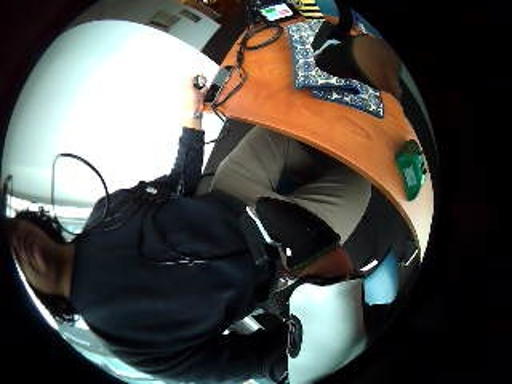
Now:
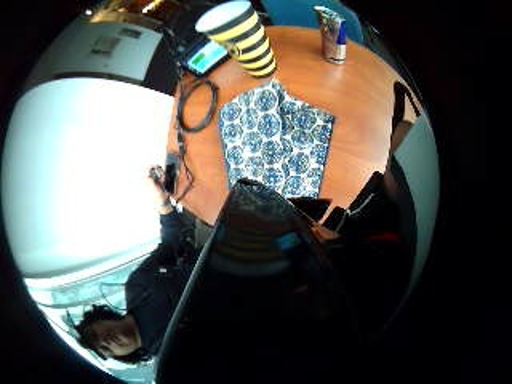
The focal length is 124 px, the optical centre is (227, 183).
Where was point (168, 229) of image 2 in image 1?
[186, 147]
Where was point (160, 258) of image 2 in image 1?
[161, 181]
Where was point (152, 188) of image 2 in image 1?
[192, 91]
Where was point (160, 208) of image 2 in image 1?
[190, 116]
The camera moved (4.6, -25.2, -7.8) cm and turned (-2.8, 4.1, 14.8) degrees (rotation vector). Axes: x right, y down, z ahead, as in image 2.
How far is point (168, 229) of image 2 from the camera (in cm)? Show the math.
Match in image 1: (186, 147)
Lens distortion: too large to triangulate
Depth ≈ 39.8 cm
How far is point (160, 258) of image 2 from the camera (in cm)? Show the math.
Match in image 1: (161, 181)
Lens distortion: too large to triangulate
Depth ≈ 38.3 cm
